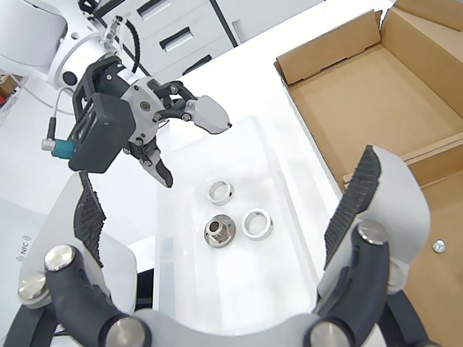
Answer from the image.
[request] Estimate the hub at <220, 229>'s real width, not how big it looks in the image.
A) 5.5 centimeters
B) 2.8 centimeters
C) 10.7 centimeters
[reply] A)
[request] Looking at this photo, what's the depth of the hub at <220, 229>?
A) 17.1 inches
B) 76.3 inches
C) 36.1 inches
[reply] A)
